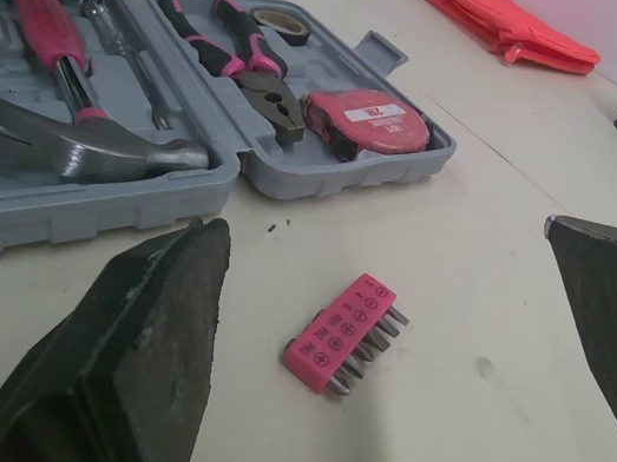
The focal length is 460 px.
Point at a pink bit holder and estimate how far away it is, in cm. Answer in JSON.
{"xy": [341, 334], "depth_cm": 14.9}
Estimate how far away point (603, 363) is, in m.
0.078
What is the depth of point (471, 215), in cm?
24.5
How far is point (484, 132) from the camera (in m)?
0.343
